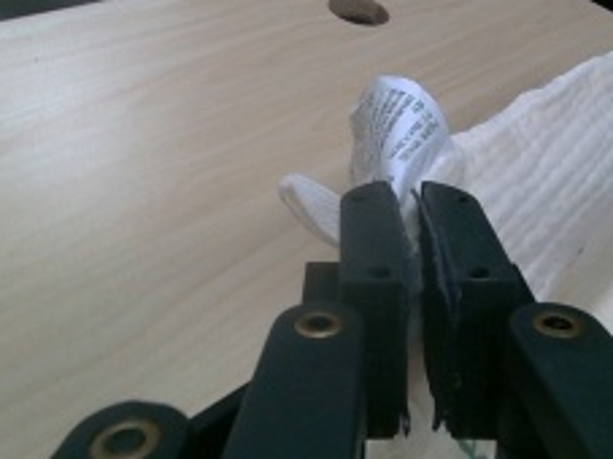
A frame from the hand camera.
**Not the pixel distance, the real one: how far is the spot at column 387, row 12 from the spot at column 193, row 328? Roughly is fine.**
Approx. 13 inches

**which one closer to camera, the spot at column 193, row 328 or the spot at column 554, row 414?**
The spot at column 554, row 414

**Hey, which is nearer the camera, the spot at column 387, row 12 or the spot at column 120, row 36?**
The spot at column 120, row 36

**For the log: distance between the spot at column 554, row 257 and the spot at column 117, row 249? Roughly is fine.**
Approx. 7 inches

**Tell me the distance from the viewpoint to the spot at column 554, row 257. Roughly is fine.**
Approx. 7 inches

**If I'm looking through this camera, how far away is the spot at column 546, row 103? Roughly is fine.**
Approx. 7 inches

**How far is the spot at column 120, row 36 to the spot at column 546, row 103? Roughly is fine.**
Approx. 11 inches

